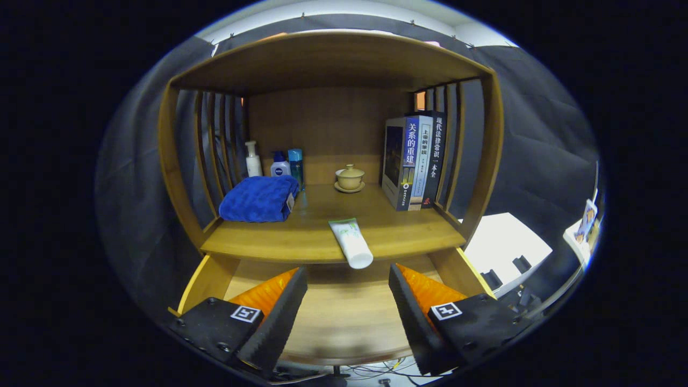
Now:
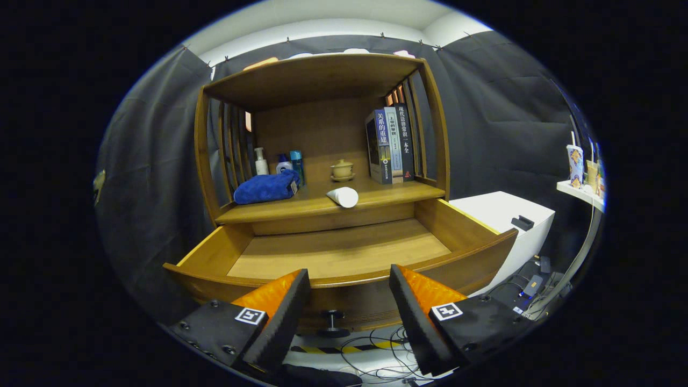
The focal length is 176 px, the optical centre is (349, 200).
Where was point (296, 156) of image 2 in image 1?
[296, 156]
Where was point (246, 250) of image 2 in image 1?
[237, 271]
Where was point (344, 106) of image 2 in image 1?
[362, 97]
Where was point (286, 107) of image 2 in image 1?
[289, 91]
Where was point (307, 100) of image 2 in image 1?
[316, 85]
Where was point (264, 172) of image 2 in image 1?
[257, 172]
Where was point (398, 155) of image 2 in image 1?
[422, 180]
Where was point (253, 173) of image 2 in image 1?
[244, 174]
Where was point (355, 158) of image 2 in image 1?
[366, 162]
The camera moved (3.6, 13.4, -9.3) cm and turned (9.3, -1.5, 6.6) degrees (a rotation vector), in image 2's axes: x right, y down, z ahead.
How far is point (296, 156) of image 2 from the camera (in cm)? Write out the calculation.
In image 1: (296, 156)
Lens distortion: too large to triangulate
Depth ≈ 59.3 cm
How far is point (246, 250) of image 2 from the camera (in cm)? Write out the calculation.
In image 1: (237, 271)
Lens distortion: too large to triangulate
Depth ≈ 40.9 cm
